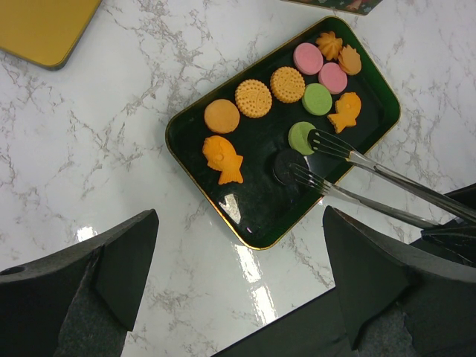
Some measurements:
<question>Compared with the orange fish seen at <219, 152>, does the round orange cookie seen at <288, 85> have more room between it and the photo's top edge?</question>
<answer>no</answer>
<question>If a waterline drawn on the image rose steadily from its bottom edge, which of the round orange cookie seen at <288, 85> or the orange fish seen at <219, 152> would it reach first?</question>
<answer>the orange fish</answer>
